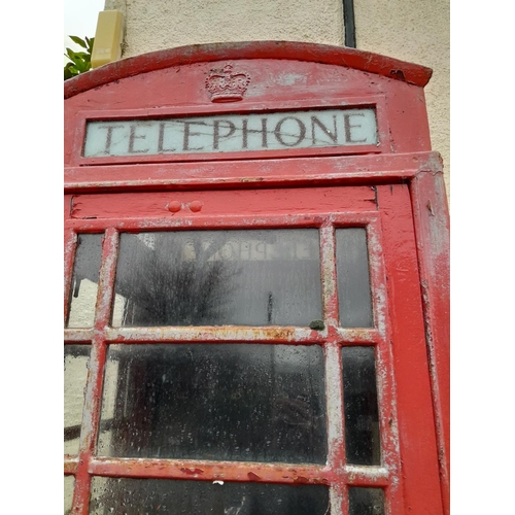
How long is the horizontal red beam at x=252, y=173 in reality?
82.6 centimetres.

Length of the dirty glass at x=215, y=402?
45.6 centimetres.

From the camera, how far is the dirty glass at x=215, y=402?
114.7 centimetres.

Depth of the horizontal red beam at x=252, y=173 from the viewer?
122.5 centimetres.

